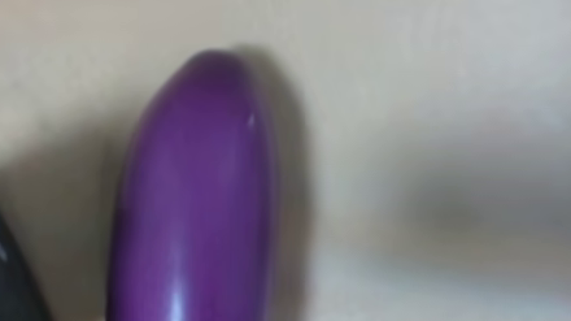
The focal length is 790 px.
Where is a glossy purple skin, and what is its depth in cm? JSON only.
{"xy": [196, 200], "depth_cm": 22.3}
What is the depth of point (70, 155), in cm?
26.8
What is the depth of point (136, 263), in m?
0.222
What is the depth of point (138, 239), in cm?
22.3
